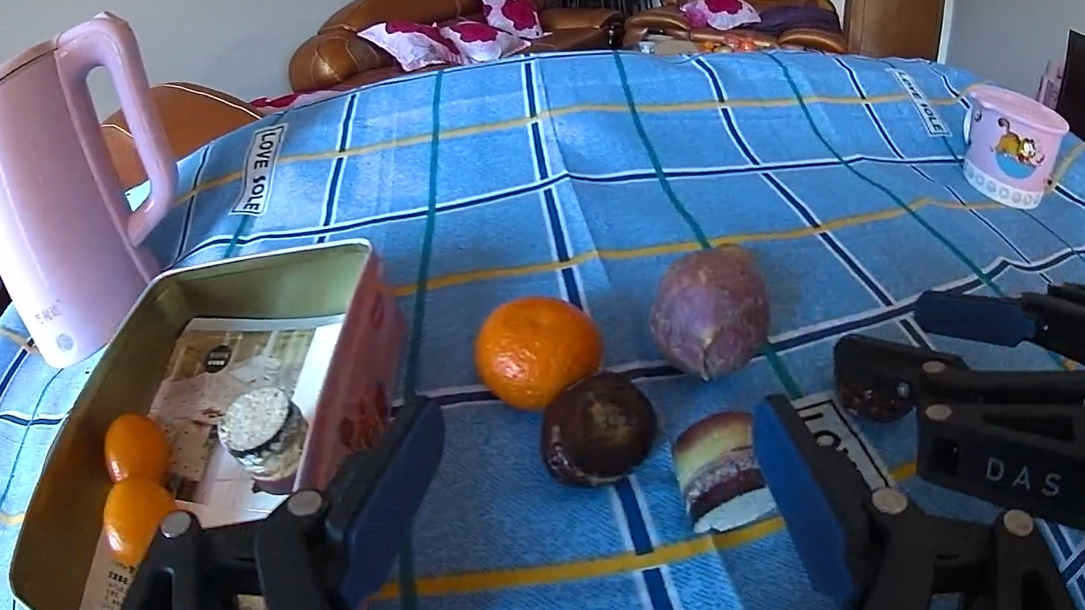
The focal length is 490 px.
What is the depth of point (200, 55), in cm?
150.4
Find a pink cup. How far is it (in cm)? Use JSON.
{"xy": [996, 171], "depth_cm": 30.6}
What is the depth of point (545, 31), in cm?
293.7
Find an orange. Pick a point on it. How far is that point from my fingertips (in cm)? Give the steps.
Where the fingertips would meet: at (596, 400), depth ~ 13.1 cm
Orange: at (537, 345), depth ~ 17.1 cm
Ahead = object depth - fingertip depth = 17.1 - 13.1 = 4.0 cm
Right of the fingertips ~ -2.1 cm
Down from the fingertips ~ -0.9 cm
Straight-line distance = sqrt(ahead**2 + right**2 + down**2) = sqrt(4.0**2 + (-2.1)**2 + (-0.9)**2) = 4.6 cm
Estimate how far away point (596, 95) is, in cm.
37.4
